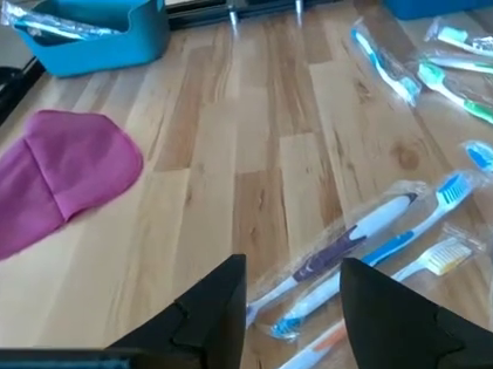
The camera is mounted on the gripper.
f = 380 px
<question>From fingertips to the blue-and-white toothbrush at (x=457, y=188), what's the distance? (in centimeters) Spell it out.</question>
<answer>twenty-two centimetres</answer>
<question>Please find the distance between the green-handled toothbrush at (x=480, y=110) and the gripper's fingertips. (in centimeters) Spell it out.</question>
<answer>thirty-three centimetres</answer>
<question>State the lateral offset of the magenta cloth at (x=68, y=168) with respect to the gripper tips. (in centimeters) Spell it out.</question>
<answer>left: twenty-one centimetres</answer>
